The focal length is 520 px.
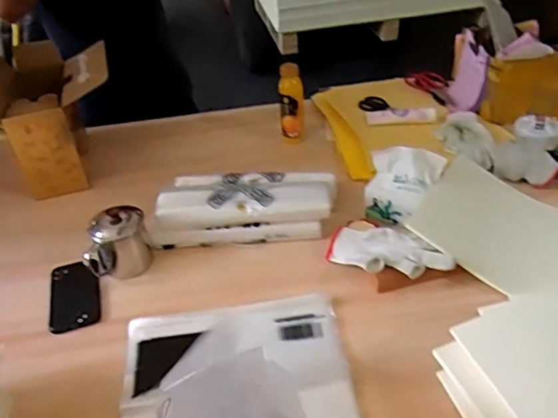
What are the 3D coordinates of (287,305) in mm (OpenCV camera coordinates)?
(12, 143, 773)

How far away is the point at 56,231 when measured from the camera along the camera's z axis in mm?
1021

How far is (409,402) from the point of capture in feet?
2.091

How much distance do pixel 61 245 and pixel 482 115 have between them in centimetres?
92.1

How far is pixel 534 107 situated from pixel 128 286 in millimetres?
907

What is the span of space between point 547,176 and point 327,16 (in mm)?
1395

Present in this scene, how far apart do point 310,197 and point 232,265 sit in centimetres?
17.2

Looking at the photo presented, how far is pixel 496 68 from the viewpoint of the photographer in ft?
3.538

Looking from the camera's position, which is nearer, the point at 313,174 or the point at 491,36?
the point at 313,174

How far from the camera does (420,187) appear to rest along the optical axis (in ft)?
2.870

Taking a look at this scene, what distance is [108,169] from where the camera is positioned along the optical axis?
109.2 centimetres

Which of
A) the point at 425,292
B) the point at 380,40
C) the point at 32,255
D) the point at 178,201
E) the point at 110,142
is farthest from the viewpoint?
the point at 380,40

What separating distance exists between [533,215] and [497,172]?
0.784 ft

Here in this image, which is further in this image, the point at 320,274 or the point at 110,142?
the point at 110,142

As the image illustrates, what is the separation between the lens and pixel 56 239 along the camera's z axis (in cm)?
101.8

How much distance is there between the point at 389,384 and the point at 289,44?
1.813 metres

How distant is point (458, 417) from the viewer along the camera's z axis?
0.607m

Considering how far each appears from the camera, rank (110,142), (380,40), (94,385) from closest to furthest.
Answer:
1. (94,385)
2. (110,142)
3. (380,40)

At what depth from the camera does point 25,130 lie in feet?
3.299

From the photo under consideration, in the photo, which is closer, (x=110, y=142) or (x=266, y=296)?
(x=266, y=296)

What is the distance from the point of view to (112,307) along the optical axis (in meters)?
0.800

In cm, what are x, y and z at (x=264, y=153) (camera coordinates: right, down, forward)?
(-3.3, -12.3, 116.1)

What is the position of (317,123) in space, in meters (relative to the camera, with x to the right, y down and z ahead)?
(0.093, -0.207, 1.268)
